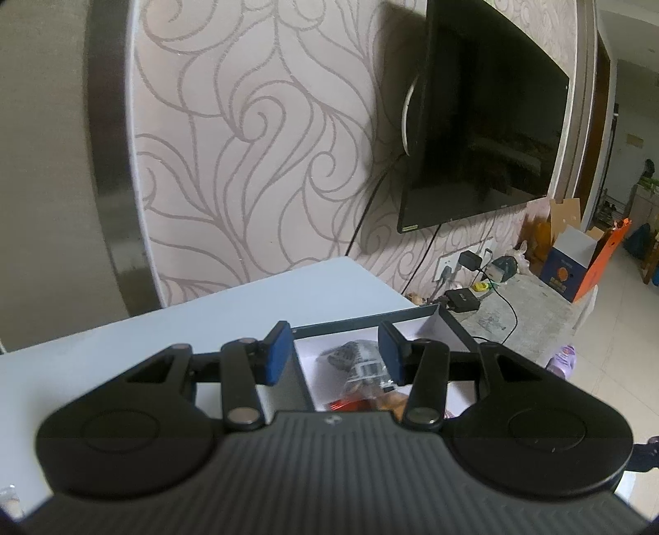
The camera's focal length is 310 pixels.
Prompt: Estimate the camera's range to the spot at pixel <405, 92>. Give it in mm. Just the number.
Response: 537

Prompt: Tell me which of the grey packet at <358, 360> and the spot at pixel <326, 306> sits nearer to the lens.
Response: grey packet at <358, 360>

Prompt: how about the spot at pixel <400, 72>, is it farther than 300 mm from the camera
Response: Yes

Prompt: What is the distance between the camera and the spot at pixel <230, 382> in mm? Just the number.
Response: 73

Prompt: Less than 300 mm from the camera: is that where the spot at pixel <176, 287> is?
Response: No

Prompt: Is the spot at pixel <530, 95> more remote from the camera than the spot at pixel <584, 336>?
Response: No

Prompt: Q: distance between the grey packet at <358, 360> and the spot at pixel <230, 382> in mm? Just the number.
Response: 185

